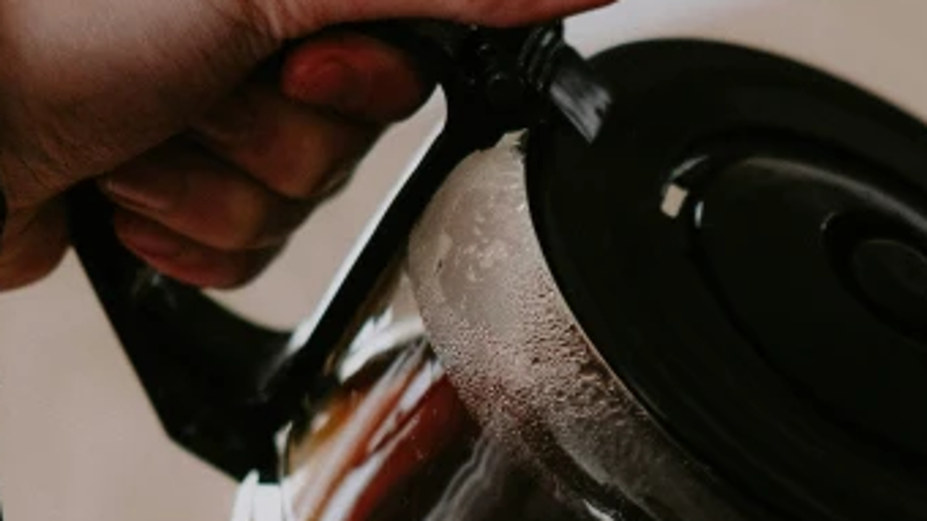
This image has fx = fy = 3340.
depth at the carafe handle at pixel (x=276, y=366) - 602 millimeters
